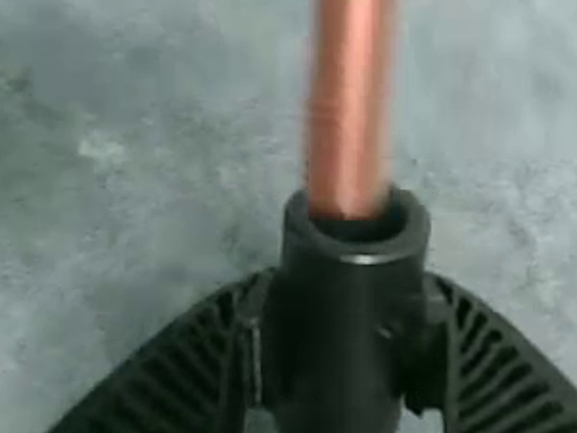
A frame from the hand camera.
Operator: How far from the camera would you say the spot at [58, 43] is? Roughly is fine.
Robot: Estimated at 26 centimeters.
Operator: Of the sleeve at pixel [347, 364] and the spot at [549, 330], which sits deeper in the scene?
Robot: The spot at [549, 330] is more distant.
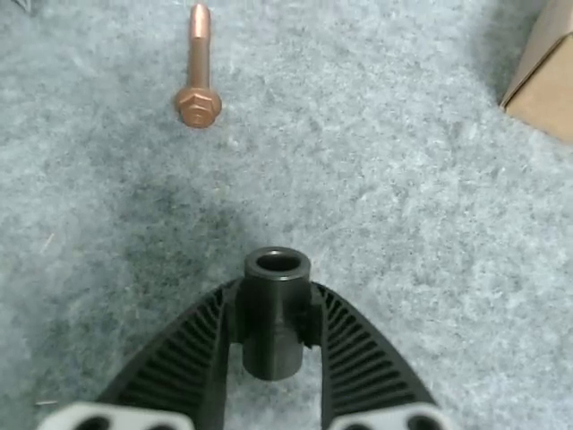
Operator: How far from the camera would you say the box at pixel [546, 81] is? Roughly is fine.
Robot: Estimated at 19 centimeters.
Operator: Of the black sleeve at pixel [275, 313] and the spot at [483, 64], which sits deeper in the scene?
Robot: The spot at [483, 64] is more distant.
